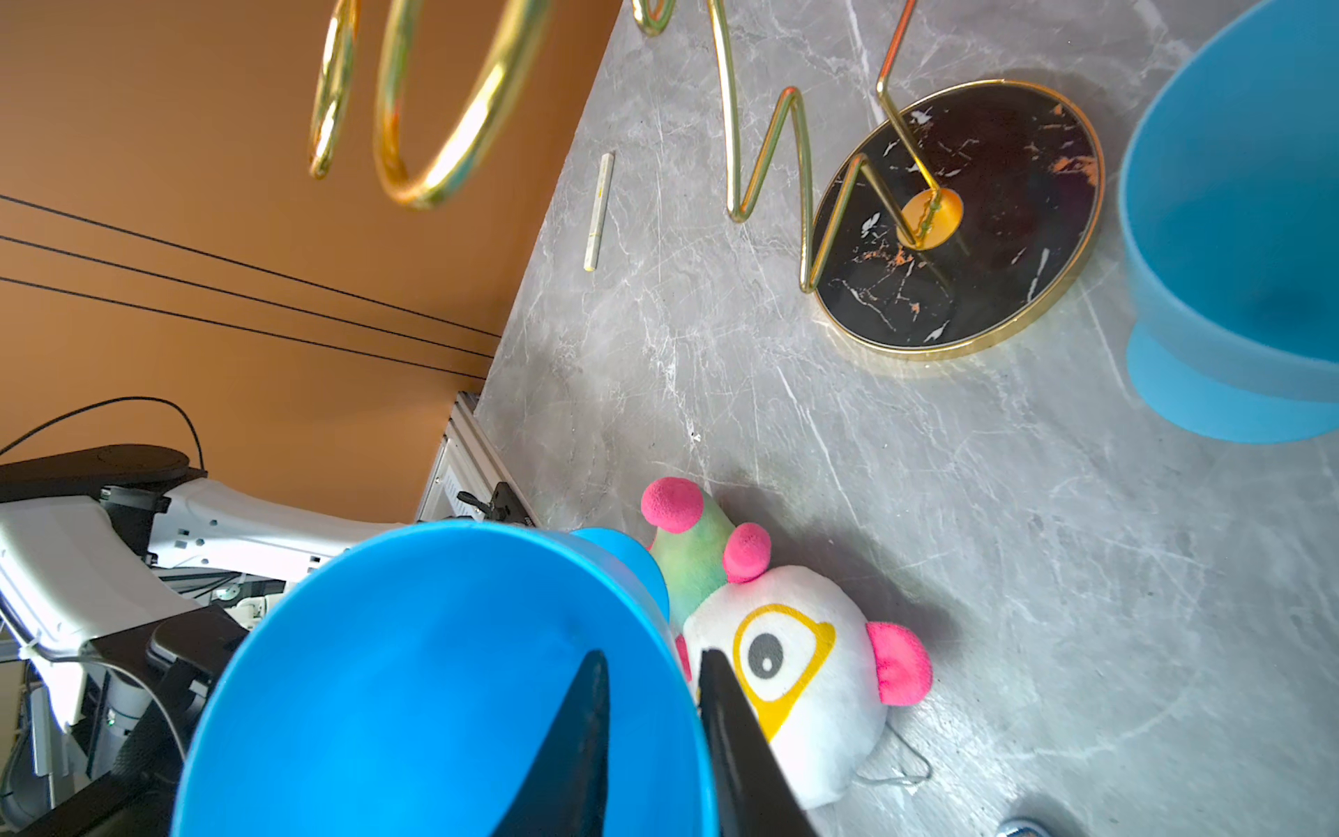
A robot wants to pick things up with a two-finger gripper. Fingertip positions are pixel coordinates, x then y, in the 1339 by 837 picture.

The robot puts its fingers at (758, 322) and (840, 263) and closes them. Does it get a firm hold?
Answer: No

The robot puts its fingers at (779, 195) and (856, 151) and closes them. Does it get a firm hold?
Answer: Yes

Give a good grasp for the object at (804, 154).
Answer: [[746, 278], [828, 122]]

